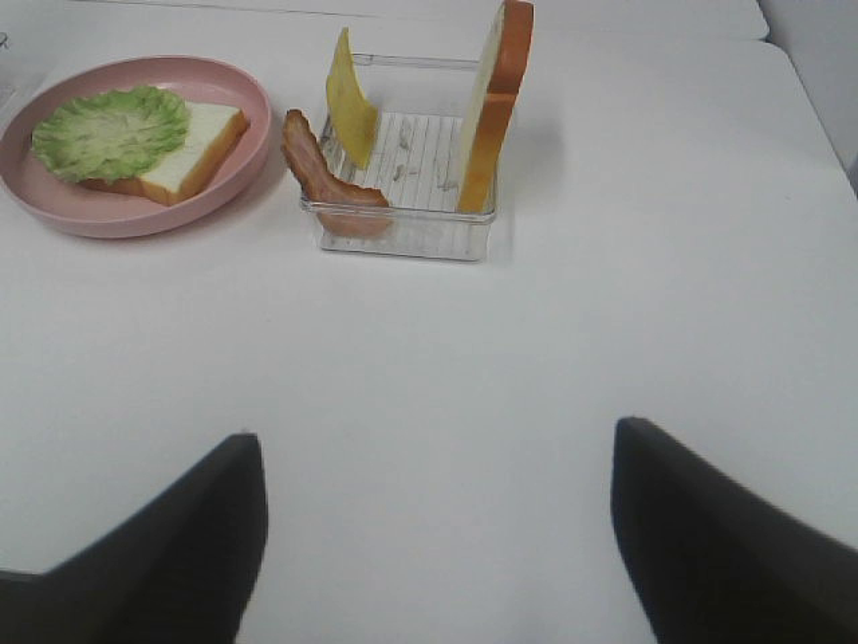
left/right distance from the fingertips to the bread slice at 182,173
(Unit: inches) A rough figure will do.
Left by 7in
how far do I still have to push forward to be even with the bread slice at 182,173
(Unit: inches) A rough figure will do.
Around 16in
